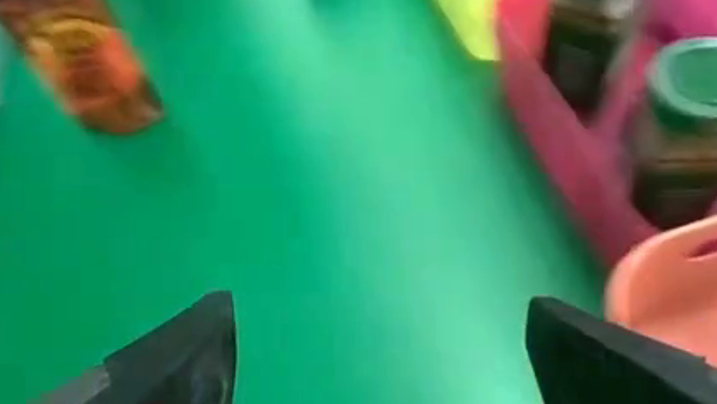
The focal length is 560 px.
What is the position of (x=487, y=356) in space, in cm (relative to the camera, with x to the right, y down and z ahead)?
(6.7, 8.1, 29.2)

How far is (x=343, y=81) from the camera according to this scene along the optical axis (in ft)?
1.39

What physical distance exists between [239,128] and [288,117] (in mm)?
37

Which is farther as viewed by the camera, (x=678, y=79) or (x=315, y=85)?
(x=315, y=85)

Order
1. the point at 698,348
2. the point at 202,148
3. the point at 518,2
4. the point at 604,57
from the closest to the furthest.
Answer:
the point at 698,348, the point at 604,57, the point at 518,2, the point at 202,148

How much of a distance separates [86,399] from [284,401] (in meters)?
0.25

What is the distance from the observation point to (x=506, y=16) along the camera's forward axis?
35.2 centimetres

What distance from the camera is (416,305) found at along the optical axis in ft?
1.03

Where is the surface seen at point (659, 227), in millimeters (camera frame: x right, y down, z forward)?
(150, 13, 283)

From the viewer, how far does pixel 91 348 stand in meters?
0.33

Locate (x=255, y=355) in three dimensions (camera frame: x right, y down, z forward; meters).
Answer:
(-0.059, 0.087, 0.311)

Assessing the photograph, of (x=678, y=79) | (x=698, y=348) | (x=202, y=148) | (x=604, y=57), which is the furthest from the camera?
(x=202, y=148)

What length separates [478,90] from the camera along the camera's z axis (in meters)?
0.40

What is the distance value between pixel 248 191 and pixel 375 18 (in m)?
0.18

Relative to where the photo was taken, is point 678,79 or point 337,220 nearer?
point 678,79

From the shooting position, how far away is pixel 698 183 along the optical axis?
25.4cm

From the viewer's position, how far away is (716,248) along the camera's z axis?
0.814ft

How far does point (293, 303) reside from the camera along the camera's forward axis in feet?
1.07

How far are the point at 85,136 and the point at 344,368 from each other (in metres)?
0.29

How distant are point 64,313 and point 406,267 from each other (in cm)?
22.0

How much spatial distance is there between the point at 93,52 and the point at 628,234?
34.1 centimetres

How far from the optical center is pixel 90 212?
39.0 cm
